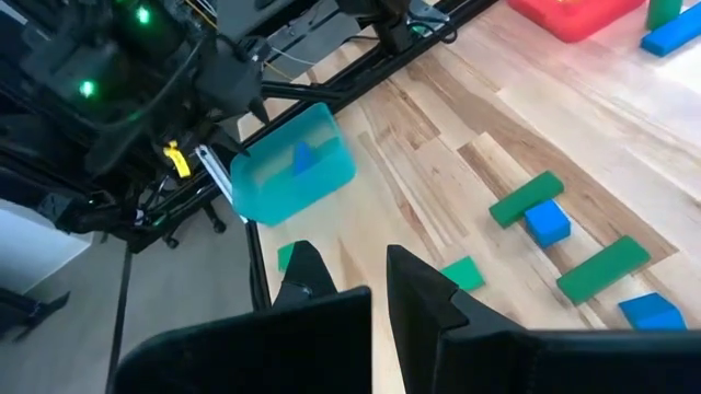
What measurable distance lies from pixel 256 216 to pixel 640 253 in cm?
45.6

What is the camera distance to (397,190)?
0.481 metres

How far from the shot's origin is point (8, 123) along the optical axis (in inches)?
62.98

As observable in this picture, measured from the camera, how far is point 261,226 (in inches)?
22.50

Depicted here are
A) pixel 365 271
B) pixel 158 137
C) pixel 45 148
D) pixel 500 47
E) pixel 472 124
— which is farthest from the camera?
pixel 45 148

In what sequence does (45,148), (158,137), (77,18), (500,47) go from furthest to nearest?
(45,148) > (500,47) > (158,137) > (77,18)

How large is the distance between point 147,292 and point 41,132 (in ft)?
3.176

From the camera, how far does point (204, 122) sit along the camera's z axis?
1.320 ft

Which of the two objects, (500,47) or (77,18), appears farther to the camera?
(500,47)

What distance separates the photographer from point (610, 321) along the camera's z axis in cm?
30.0

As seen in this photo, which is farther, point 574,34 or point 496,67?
point 496,67

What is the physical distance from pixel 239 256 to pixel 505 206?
164.4 cm

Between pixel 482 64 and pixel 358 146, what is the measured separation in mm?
222

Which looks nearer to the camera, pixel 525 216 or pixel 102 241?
pixel 525 216

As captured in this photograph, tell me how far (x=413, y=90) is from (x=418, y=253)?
28.3 centimetres

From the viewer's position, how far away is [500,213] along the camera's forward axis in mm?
382

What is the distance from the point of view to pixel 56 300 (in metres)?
2.447

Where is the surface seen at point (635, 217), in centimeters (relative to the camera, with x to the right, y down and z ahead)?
(26.2, 1.8, 33.2)

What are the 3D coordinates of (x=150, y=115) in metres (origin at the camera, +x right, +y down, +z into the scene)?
(-0.212, -0.085, 0.363)

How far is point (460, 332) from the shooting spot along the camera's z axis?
61mm

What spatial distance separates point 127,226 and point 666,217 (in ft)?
2.606

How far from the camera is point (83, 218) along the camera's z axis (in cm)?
60.9

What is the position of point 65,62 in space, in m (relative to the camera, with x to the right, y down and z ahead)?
(-0.253, -0.117, 0.305)
